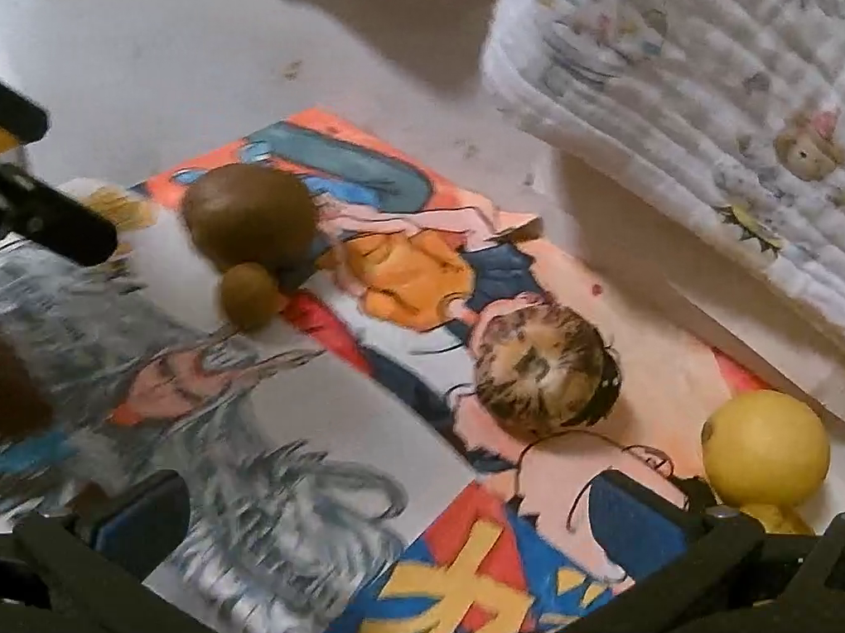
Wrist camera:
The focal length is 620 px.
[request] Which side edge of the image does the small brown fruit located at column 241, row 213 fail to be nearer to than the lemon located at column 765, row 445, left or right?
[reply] right
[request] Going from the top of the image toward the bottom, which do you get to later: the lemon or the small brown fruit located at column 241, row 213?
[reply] the lemon
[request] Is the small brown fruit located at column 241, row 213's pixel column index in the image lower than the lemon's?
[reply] yes
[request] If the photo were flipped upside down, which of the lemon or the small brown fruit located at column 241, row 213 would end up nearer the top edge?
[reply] the lemon
